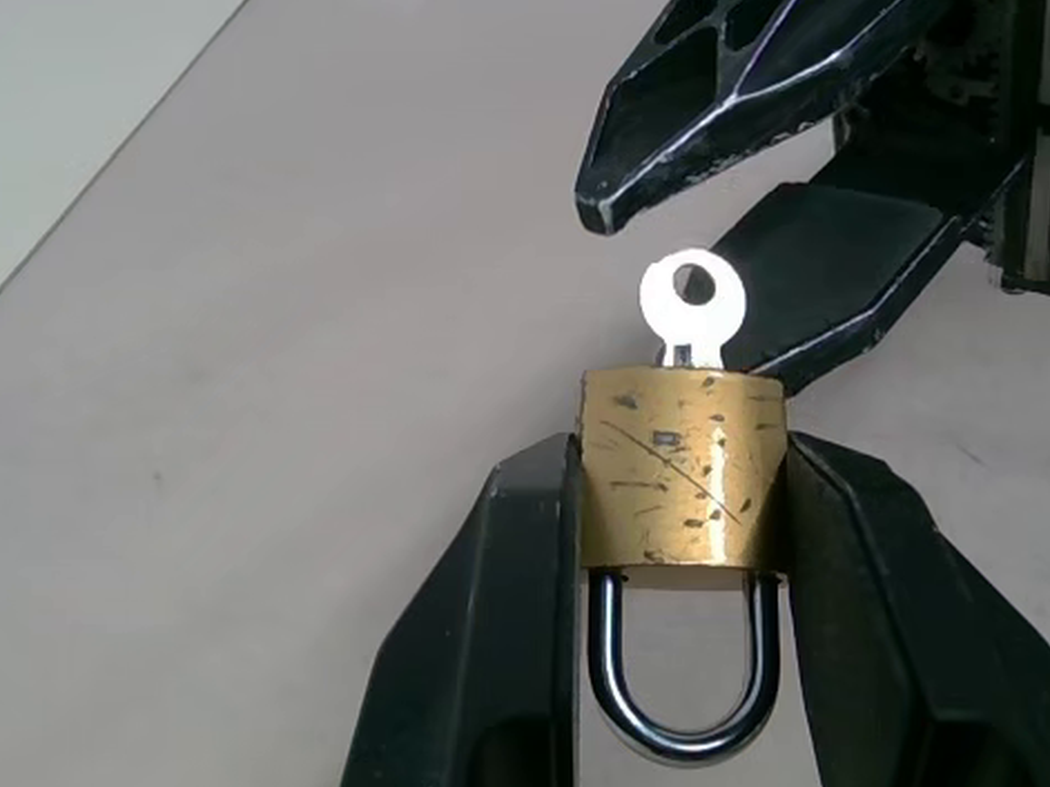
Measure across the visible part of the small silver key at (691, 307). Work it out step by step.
Real size ≈ 1.3 cm
Endpoints: (640, 307), (745, 307)
Apparent size = 745 − 640 = 105 px
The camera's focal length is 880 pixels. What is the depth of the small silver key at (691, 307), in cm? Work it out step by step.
Depth = focal length × real size / apparent size = 880 × 1.3 / 105 = 10.9 cm
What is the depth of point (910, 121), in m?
0.135
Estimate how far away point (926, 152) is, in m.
0.132
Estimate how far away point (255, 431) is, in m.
0.239
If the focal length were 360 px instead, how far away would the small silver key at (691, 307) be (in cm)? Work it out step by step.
Depth = focal length × real size / apparent size = 360 × 1.3 / 105 = 4.5 cm
